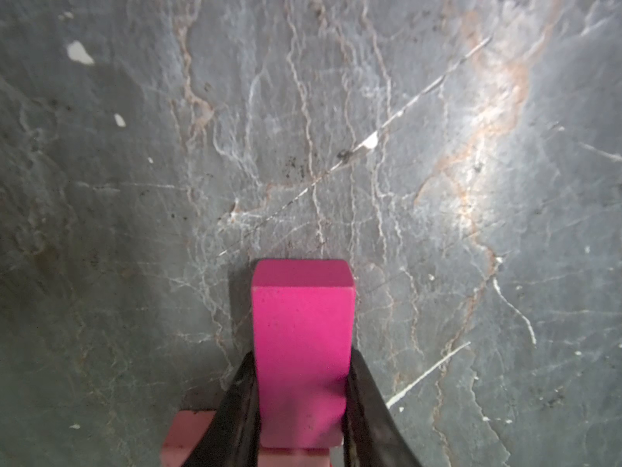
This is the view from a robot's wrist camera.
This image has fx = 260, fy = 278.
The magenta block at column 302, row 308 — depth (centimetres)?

7.1 centimetres

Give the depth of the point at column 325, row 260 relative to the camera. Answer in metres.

0.082 metres

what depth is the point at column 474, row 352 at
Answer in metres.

0.097 metres

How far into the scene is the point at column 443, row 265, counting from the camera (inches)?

3.3 inches

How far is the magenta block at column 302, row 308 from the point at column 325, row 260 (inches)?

0.6 inches

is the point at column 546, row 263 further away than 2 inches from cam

yes

